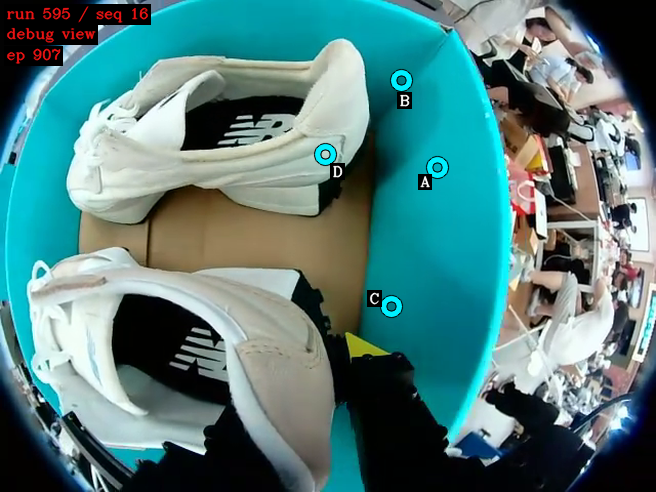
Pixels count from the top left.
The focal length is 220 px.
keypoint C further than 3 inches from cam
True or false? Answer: True.
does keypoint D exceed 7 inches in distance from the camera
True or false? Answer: False.
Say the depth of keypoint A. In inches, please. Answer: Approximately 4 inches.
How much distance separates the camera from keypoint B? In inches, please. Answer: Approximately 4 inches.
